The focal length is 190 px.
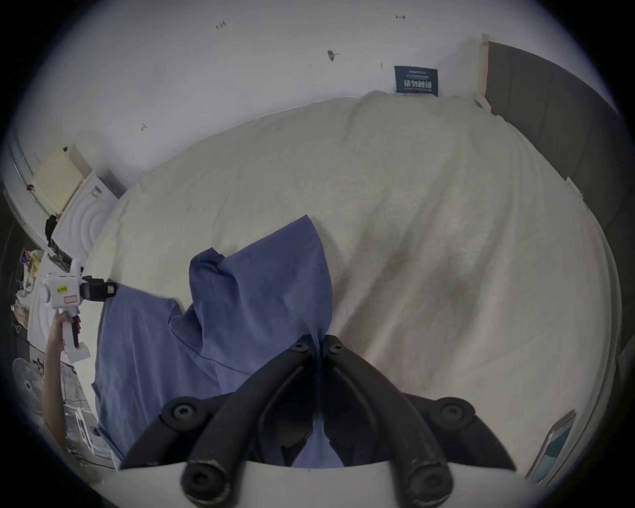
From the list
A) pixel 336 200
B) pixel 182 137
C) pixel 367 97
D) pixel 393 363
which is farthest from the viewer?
pixel 182 137

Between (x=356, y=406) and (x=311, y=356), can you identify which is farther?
(x=311, y=356)

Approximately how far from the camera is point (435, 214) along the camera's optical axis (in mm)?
185

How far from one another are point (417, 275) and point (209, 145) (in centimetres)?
76.0

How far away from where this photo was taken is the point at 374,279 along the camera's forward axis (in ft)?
0.555

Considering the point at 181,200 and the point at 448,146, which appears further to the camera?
the point at 181,200

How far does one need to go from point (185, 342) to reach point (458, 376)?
280 millimetres

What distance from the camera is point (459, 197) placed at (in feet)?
0.611

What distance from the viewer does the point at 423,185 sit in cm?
21.0

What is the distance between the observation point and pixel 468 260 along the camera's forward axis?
0.150 meters

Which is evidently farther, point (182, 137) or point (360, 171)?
point (182, 137)

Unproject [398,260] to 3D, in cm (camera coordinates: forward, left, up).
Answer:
(17.2, -7.9, -0.6)

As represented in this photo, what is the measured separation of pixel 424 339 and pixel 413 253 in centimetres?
8.2

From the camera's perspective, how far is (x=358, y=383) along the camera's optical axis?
61 millimetres

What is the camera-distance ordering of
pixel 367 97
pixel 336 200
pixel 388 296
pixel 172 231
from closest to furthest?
pixel 388 296
pixel 336 200
pixel 172 231
pixel 367 97

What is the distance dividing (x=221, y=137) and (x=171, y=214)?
1.329 ft

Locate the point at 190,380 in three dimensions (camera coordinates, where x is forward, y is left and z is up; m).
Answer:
(0.153, 0.147, -0.147)

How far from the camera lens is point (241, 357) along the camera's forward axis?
0.155 meters

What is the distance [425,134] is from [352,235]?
285mm

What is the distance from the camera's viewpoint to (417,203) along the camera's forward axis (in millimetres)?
199

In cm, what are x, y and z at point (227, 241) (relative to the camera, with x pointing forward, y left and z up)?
(24.5, 12.6, 1.7)

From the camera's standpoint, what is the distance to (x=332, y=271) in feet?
0.609

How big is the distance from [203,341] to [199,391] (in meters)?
0.063
